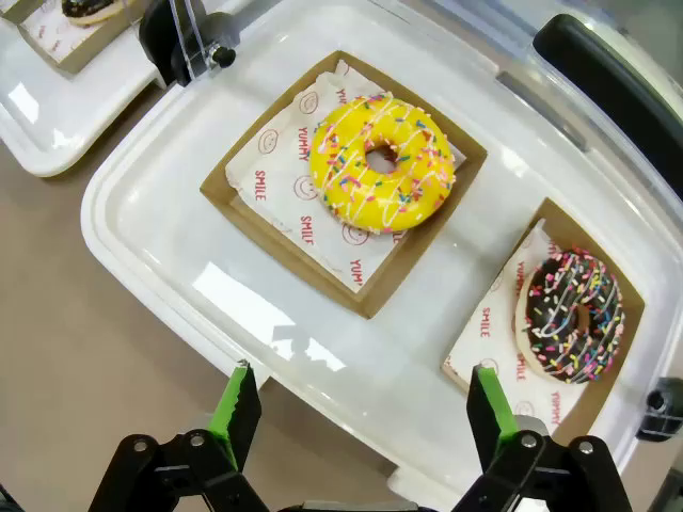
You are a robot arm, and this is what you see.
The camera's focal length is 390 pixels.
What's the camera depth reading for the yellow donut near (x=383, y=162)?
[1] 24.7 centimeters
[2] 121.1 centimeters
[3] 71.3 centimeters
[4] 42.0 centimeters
[1] 24.7 centimeters
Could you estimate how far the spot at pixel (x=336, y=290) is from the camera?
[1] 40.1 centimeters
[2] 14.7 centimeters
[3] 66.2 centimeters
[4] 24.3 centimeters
[4] 24.3 centimeters
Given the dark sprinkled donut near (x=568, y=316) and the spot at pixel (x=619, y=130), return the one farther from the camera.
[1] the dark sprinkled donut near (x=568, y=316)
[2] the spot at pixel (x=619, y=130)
[1] the dark sprinkled donut near (x=568, y=316)
